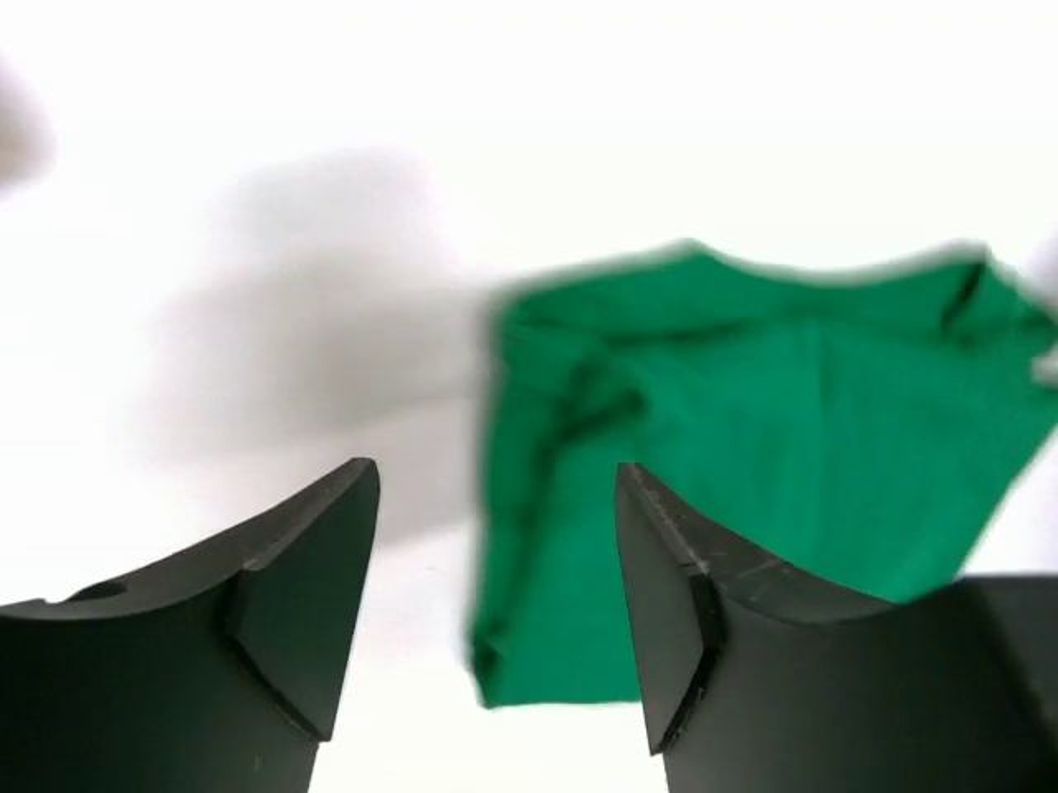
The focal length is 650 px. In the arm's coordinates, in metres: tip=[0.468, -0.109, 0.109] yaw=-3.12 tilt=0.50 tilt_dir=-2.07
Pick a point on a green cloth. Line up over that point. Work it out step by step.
Green cloth: pixel (847, 420)
Spot straight below the gripper: (433, 336)
Offset right in the image ≈ 0.180 m
Offset up in the image ≈ -0.053 m
Image right, in the arm's axes = (cos(yaw), sin(yaw)) = (cos(-3.12), sin(-3.12)) = (-1.000, -0.022)
Image up, in the arm's axes = (-sin(yaw), cos(yaw)) = (0.022, -1.000)
Move = offset right × image right + offset up × image up = 0.180 × (-1.000, -0.022) + (-0.053) × (0.022, -1.000) = (-0.181, 0.049) m
Goal = tip + move = (0.468, -0.109) + (-0.181, 0.049) = (0.287, -0.060) m
Length of the move = √((-0.181)² + 0.049²) = 0.188 m
Lined up already (within 0.02 m)? 0.188 ≥ 0.02, so no
